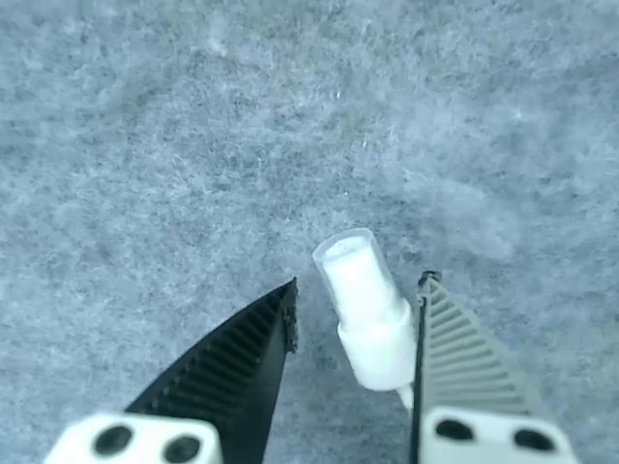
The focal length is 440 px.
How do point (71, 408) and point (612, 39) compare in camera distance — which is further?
point (71, 408)

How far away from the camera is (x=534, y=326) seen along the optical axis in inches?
5.30

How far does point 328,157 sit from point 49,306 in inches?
4.01

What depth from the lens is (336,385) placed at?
14.9 cm

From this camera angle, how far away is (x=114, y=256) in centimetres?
13.3

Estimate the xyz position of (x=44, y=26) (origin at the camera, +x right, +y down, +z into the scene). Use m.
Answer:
(-0.066, -0.051, 0.109)

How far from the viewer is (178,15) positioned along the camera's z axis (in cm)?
10.6

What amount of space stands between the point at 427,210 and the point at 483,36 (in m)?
0.04

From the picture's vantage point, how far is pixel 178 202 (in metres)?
0.12

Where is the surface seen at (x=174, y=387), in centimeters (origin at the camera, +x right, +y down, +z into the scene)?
(-2.7, 3.1, 8.9)

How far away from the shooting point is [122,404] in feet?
0.51

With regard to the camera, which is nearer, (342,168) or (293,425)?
(342,168)

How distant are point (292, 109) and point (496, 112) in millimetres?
52

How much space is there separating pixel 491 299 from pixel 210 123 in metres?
0.10

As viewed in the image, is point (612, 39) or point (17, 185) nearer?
point (612, 39)

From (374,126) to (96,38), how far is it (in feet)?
0.24

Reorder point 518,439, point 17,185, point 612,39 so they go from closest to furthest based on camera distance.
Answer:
point 518,439
point 612,39
point 17,185

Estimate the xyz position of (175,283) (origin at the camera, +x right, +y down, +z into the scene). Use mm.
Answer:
(-41, 16, 135)

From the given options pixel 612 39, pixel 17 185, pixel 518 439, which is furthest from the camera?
pixel 17 185

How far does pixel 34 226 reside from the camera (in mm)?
130

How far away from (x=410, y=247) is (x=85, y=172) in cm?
9.4

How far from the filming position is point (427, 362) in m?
0.09

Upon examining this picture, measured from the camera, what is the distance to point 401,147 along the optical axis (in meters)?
0.12
